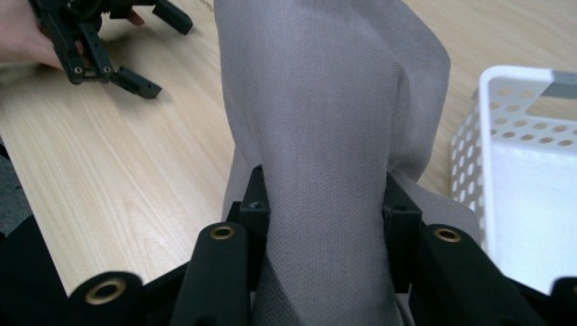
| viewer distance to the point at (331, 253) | 0.073 meters |
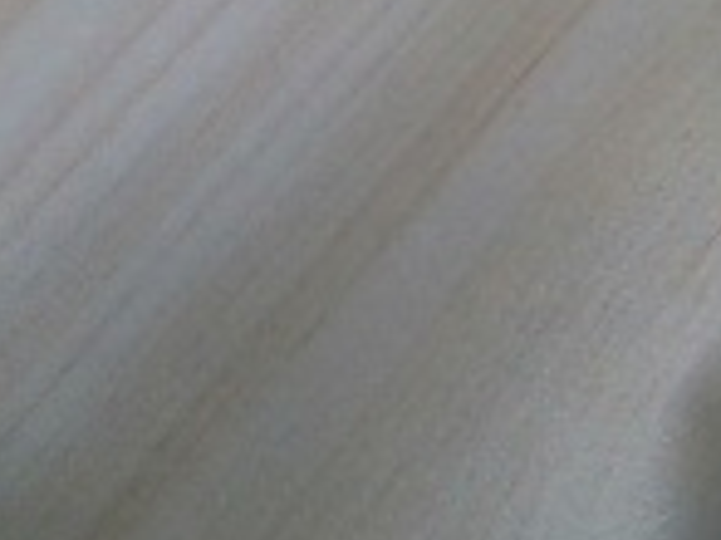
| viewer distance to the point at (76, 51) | 0.114 meters |
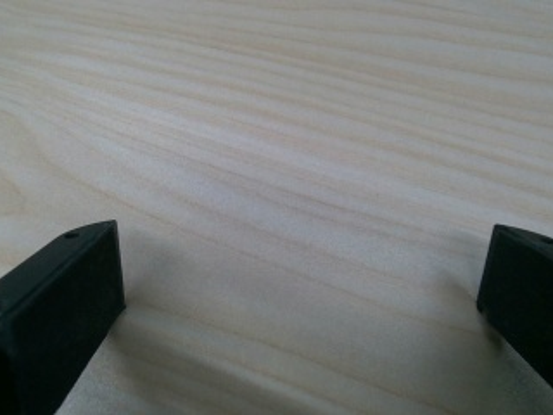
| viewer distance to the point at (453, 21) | 0.149 meters |
